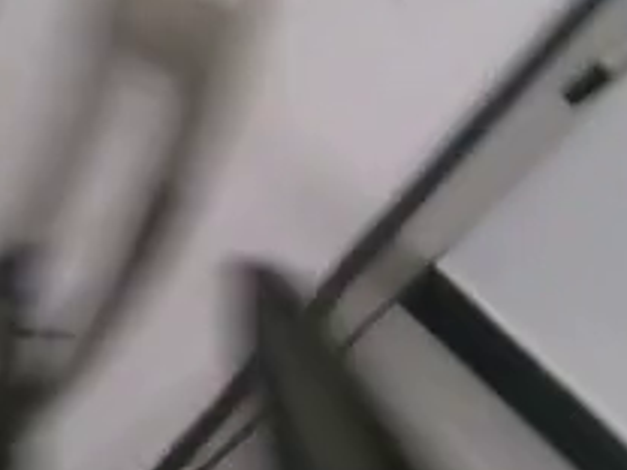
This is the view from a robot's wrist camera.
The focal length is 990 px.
**For this image, determine the depth of pixel (462, 426). [inches]**
about 38.9 inches

**For this image, determine the depth of pixel (450, 366). [inches]**
about 40.6 inches

**For this image, determine the depth of pixel (625, 456). [inches]**
about 40.3 inches

